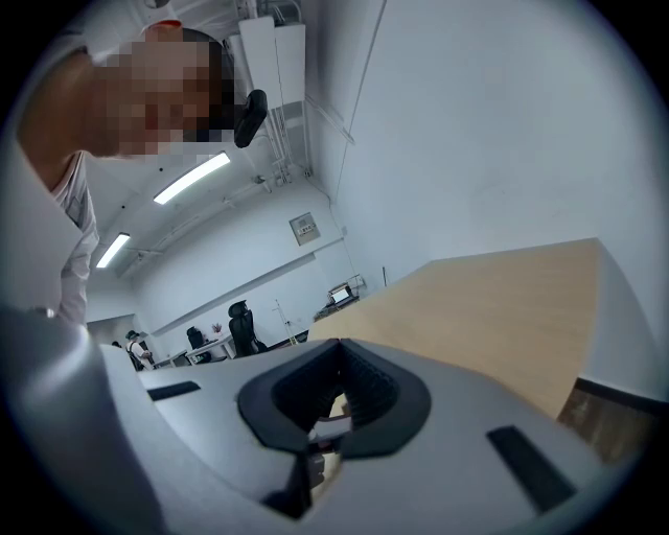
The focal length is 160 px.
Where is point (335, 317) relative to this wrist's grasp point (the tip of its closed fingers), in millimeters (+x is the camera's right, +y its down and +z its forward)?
(-6, 258, 804)

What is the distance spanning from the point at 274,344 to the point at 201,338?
174.9 centimetres

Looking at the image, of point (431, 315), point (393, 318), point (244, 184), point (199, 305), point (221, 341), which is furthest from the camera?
point (199, 305)

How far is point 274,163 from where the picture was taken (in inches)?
90.03

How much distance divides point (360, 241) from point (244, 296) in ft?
8.221

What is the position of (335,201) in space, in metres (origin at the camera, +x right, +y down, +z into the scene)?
(-0.040, -1.143, 2.704)

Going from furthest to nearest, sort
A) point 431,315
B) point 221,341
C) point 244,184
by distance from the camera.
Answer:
point 244,184, point 221,341, point 431,315

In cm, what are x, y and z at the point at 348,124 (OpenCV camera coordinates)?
(10.6, -131.7, 119.1)

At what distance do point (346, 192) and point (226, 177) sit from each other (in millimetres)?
2187

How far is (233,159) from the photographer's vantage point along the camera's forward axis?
6.478 ft

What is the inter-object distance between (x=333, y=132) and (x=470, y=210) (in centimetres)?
166.6

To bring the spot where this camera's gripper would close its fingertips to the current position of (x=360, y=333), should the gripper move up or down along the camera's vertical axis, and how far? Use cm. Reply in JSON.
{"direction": "down", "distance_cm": 21.1}

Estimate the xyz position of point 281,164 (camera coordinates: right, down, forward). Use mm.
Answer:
(-985, -1783, 2439)

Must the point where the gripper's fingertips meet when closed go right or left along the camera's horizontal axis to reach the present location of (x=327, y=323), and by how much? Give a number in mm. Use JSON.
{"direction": "left", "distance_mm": 47}

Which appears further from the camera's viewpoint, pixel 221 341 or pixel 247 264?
pixel 247 264

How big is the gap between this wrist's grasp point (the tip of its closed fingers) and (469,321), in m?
0.432

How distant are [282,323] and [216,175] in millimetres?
3031

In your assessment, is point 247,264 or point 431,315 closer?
point 431,315

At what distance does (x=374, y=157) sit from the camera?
115.3 centimetres

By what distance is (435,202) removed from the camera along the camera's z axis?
84.1cm

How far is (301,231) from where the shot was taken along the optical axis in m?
3.006

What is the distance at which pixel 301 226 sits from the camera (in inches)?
118.34

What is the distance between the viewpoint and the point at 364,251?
2.501 meters

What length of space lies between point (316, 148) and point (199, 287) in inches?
141.29

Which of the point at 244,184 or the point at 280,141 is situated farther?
the point at 244,184

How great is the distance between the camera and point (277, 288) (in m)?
2.991

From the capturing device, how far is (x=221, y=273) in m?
2.800
